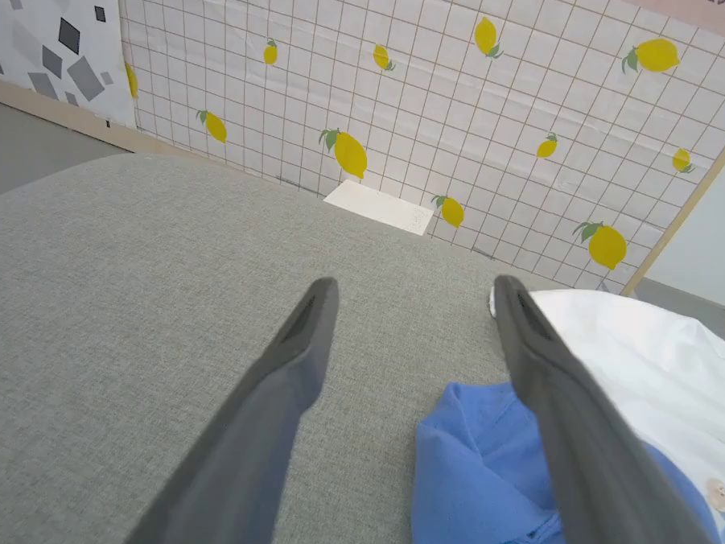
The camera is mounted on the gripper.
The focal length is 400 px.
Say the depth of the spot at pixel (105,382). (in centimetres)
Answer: 20.8 cm.
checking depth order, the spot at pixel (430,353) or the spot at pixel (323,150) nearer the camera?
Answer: The spot at pixel (430,353).
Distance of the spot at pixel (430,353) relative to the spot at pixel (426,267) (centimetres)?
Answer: 10.3 cm.
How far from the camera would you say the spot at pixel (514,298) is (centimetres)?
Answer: 9.3 cm.
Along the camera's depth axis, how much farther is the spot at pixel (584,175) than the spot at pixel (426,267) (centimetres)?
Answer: 38.8 cm.
